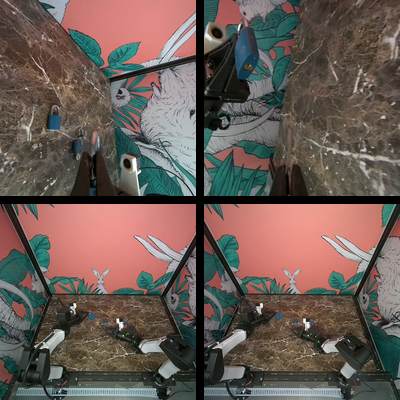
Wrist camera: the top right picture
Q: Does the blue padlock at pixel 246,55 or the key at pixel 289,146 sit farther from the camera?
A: the key
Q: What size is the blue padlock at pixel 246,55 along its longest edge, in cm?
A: 6.6 cm
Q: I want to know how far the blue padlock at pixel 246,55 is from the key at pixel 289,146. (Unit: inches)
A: 15.1 in
